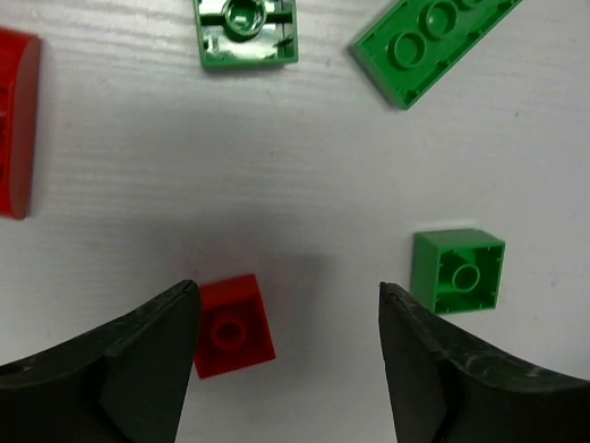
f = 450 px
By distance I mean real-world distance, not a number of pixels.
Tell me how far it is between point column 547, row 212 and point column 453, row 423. 17.3 cm
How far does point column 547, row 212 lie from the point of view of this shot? 21.2 cm
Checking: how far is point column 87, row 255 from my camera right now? 17.5 cm
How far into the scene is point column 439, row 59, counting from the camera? 17.3 cm
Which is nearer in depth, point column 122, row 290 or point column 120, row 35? point column 120, row 35
